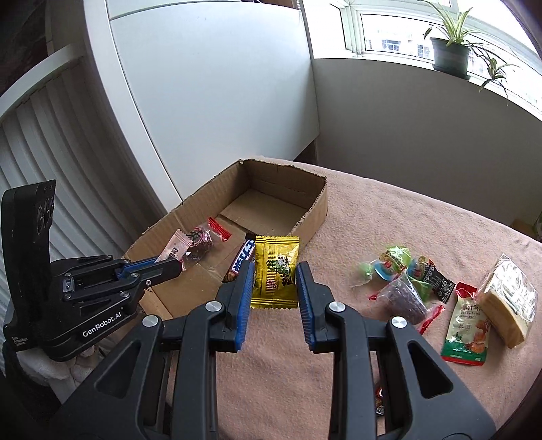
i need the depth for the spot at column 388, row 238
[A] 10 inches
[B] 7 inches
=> A
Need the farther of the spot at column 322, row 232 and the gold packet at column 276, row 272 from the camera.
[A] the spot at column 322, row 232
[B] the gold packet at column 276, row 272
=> A
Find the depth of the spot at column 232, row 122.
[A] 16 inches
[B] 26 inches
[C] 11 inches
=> A
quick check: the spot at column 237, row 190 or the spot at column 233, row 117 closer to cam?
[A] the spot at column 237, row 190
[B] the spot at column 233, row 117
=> A
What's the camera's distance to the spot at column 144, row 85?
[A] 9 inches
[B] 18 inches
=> A
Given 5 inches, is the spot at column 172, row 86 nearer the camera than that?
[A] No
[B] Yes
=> A
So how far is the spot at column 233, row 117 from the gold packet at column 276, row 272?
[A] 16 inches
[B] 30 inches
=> A
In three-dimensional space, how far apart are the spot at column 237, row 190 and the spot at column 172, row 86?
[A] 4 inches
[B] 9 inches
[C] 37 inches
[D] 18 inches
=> B
